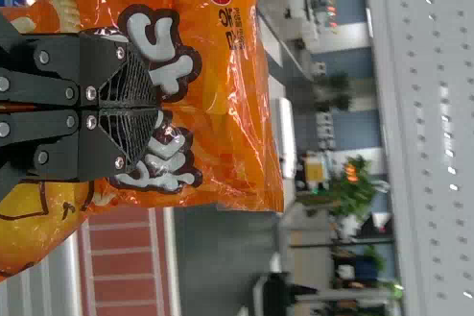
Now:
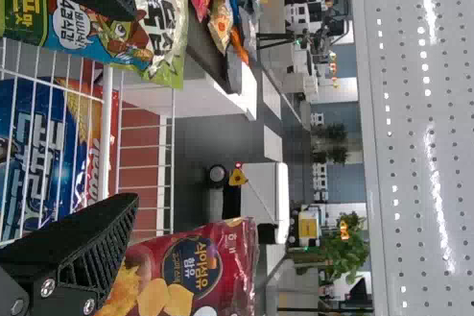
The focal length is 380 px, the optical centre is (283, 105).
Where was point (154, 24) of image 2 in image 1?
out of view
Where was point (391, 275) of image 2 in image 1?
[396, 35]
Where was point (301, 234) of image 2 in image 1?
[309, 178]
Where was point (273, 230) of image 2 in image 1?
[280, 165]
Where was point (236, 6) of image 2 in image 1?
out of view
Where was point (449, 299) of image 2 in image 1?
[467, 55]
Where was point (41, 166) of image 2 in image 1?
out of view
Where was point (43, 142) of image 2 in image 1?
out of view
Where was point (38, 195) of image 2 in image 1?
out of view
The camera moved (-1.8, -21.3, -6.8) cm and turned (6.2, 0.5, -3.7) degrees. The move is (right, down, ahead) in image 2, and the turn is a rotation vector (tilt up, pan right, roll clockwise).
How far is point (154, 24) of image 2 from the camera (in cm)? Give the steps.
Match in image 1: out of view, so can't triangulate
Depth by eye ≈ 45.8 cm
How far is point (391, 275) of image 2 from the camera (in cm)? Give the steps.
Match in image 1: (396, 35)
Lens distortion: small
Corrected for the turn = (396, 35) rotated by (-6.2, -0.5, 3.7) degrees = (394, 84)
Parallax in y = 84 − 275 = -191 px
Pixels from centre = 84 − 105 = -21 px
Depth = (focal length × move down − pixels from centre × move ahead) ÷ parallax = (380 × (-21.3) − (-21) × (-6.8)) ÷ (-191) = (-8094 − 142.8) ÷ (-191) = -8236.8 ÷ (-191) = 43.1 cm
